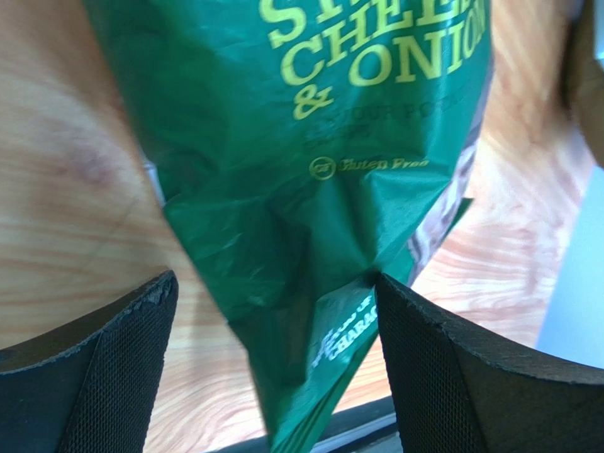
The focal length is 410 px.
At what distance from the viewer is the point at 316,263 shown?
0.423 ft

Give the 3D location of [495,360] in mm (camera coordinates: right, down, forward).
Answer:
(36, 25, 78)

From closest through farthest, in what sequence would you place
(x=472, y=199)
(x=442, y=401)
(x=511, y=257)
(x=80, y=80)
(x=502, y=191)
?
(x=442, y=401)
(x=80, y=80)
(x=472, y=199)
(x=502, y=191)
(x=511, y=257)

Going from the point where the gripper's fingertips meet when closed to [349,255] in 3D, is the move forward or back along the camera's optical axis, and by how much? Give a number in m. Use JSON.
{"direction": "back", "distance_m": 0.019}

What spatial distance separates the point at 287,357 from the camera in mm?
140

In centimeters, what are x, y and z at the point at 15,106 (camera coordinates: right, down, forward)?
(-7.5, -3.2, 10.2)

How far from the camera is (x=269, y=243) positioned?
0.14 meters

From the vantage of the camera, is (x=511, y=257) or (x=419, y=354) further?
(x=511, y=257)

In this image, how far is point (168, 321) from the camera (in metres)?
0.14

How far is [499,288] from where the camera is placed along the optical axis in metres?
0.47

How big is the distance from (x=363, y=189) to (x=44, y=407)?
0.09 m

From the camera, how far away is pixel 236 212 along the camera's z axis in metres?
0.13

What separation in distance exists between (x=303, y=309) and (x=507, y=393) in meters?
0.08

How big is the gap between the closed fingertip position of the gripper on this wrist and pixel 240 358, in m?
0.06

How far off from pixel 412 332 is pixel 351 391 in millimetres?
183

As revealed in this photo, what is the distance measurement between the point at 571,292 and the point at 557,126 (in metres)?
0.36

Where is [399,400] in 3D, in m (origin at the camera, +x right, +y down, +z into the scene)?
(0.028, 0.051, 0.121)

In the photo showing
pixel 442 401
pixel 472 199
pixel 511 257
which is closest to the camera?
pixel 442 401

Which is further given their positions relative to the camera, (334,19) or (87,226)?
(87,226)

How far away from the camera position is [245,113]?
0.10 metres

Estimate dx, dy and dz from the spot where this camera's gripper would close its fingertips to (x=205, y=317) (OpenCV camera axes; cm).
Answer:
(-3.0, 1.7, 1.8)

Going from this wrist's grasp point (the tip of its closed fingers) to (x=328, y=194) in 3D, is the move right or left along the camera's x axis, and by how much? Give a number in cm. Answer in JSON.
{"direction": "right", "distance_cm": 1.8}

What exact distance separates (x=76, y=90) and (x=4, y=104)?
19 millimetres

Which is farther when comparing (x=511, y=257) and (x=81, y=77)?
(x=511, y=257)

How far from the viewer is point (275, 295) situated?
141mm

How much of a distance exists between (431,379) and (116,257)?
10.2cm

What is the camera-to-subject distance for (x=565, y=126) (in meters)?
0.50
